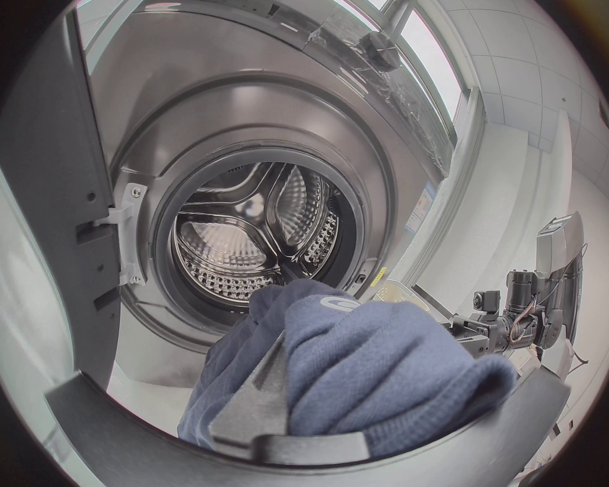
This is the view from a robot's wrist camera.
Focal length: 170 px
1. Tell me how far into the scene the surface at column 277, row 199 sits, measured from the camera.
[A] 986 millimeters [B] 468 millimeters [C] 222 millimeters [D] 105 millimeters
B
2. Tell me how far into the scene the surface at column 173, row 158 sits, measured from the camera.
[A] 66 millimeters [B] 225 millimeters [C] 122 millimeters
C
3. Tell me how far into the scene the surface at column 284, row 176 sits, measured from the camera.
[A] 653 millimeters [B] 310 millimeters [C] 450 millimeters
C
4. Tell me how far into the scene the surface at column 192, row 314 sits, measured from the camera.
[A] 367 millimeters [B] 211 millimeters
B
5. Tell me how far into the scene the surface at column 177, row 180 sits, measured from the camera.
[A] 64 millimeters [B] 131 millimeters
B
